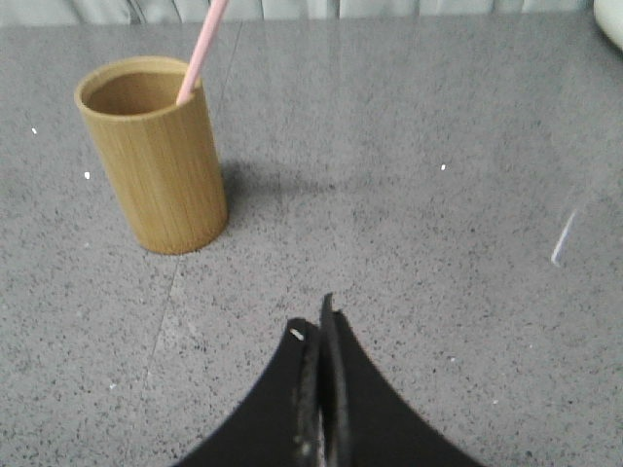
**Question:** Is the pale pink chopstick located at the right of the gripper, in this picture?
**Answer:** No.

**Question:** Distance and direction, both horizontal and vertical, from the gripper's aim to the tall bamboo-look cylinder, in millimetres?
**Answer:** Left 104 millimeters; up 2 millimeters.

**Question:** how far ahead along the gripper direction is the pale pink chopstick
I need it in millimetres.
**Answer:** ~205 millimeters.

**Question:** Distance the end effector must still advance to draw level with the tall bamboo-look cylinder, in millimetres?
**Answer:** ~209 millimeters.

